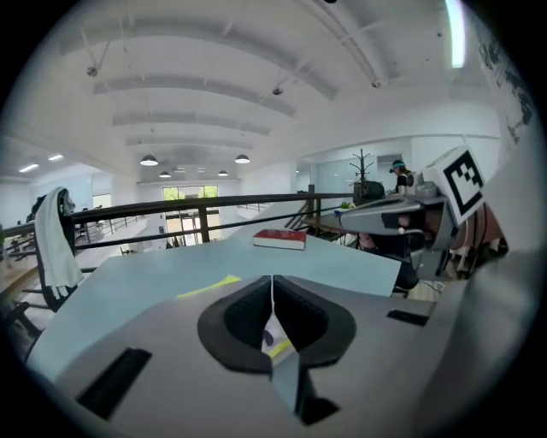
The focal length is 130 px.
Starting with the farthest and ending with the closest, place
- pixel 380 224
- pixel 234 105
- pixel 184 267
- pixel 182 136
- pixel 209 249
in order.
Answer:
1. pixel 182 136
2. pixel 234 105
3. pixel 209 249
4. pixel 184 267
5. pixel 380 224

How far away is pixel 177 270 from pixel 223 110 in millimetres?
4634

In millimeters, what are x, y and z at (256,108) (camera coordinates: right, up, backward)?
(-470, 3270, -3243)

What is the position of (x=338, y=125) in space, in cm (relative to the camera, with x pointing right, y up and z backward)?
(177.6, 243.7, -284.0)

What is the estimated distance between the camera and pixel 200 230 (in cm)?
87.4

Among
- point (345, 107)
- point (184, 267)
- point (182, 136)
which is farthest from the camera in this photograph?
point (182, 136)

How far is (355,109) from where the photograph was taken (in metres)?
2.325

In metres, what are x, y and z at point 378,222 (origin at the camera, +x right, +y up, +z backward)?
(0.119, -0.008, -0.121)

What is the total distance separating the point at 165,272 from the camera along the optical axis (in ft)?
1.305

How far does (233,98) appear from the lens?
9.080ft

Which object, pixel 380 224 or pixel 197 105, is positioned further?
pixel 197 105

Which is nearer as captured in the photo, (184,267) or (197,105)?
(184,267)

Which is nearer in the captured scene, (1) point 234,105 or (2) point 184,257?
(2) point 184,257

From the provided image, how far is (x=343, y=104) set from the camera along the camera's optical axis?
8.330 ft

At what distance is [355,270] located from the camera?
39.6 centimetres

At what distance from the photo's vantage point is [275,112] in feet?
11.841

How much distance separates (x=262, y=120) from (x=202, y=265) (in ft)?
16.797

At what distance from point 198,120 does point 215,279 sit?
4936mm

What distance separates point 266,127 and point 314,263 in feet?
18.202

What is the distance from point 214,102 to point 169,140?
93.99 inches

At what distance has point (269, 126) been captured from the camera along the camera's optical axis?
4483 mm

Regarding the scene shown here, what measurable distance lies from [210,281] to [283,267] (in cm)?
26.2

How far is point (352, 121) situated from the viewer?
249.8 cm
